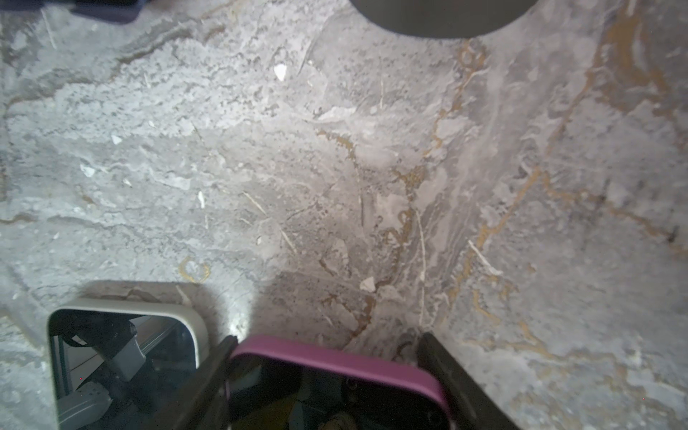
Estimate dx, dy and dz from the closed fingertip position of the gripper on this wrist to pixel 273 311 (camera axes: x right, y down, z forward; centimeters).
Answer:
(-2.2, -1.0, 0.7)

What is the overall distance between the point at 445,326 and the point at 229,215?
0.097m

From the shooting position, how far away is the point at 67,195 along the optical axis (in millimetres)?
108

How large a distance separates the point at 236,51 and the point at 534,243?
0.439 ft

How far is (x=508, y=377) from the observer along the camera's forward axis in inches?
3.70

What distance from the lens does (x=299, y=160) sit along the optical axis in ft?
0.315

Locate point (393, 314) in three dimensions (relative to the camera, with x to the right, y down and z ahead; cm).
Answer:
(2.7, 3.9, 9.7)

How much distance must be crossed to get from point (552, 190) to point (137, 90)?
0.167 meters

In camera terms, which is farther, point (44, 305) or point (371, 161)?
point (44, 305)

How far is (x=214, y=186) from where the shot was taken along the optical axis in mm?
100

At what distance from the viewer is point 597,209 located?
0.086 metres

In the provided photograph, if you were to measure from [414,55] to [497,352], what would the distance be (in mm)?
111

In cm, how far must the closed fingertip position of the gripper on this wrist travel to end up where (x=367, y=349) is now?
1.9

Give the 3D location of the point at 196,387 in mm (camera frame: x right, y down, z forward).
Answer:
(-35, 45, 64)

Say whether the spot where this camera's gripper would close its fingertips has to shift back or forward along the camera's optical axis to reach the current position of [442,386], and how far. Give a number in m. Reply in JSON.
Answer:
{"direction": "back", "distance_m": 0.020}

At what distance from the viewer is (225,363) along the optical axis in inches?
3.08

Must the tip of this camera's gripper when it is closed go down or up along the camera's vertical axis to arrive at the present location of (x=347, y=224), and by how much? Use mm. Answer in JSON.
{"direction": "up", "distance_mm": 45}

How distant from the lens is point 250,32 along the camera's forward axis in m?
0.094

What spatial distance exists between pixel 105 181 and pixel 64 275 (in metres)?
0.048

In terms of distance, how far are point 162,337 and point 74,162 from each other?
8.2 centimetres

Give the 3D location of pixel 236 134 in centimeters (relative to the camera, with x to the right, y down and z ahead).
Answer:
(-3.7, -2.9, 9.8)

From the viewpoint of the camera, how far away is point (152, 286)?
0.107 metres

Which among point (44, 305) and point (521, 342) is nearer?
point (521, 342)

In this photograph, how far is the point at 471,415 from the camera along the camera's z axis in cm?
6.1
